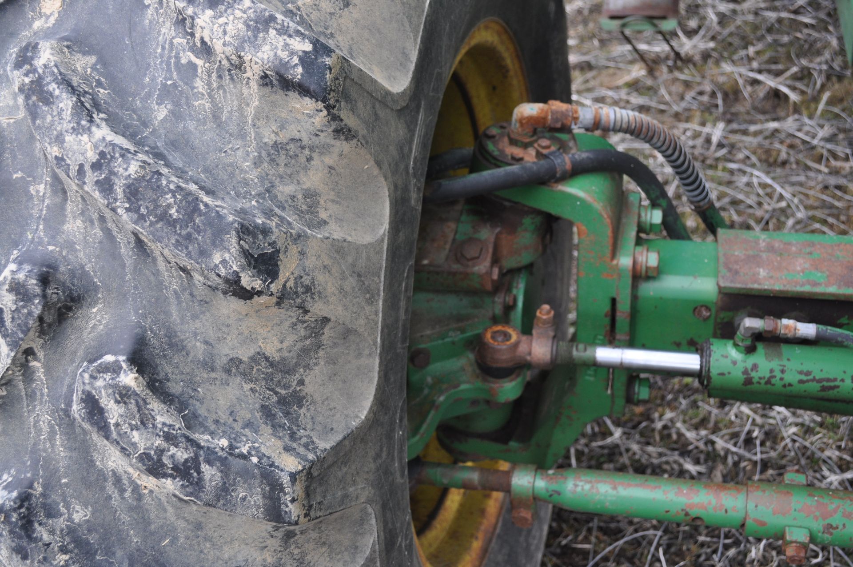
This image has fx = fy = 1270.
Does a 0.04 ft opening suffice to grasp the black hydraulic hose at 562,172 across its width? no
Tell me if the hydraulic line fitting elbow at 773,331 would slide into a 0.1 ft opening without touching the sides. yes
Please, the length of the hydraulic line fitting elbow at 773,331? It measures roughly 0.3 ft.
